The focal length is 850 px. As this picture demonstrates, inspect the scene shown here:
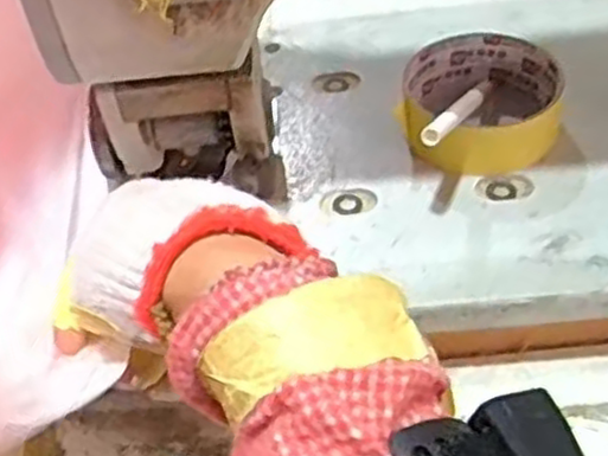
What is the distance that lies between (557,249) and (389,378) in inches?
7.23

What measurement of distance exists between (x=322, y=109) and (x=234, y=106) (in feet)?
0.329

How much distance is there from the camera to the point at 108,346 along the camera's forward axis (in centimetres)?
33.5

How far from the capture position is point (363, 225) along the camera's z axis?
40.5 centimetres

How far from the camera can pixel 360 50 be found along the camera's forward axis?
1.646 ft

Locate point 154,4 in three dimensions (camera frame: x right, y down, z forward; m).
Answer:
(-0.054, -0.081, 0.306)

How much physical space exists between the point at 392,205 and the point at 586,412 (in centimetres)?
13.0

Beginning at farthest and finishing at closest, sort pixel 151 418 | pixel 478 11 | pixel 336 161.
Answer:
pixel 478 11 → pixel 336 161 → pixel 151 418

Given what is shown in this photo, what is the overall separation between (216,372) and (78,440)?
0.179 m

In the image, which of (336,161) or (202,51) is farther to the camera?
(336,161)

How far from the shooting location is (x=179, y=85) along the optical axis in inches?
14.45

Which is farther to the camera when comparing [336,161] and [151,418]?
[336,161]

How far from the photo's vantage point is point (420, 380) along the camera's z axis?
0.750 ft

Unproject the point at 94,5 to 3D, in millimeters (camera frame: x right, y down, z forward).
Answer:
(-81, -86, 326)

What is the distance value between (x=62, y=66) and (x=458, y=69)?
220mm

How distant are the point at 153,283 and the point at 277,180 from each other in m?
0.168

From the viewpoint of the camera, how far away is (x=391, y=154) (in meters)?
0.439

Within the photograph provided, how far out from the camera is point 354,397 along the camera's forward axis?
22.1 cm

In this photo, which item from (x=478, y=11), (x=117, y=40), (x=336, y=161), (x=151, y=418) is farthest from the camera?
(x=478, y=11)

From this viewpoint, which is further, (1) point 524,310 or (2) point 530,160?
(2) point 530,160

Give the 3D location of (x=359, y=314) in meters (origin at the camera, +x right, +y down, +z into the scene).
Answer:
(0.016, 0.025, 0.241)

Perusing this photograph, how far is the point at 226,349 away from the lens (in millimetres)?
241

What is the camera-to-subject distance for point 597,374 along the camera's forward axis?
39.4 cm
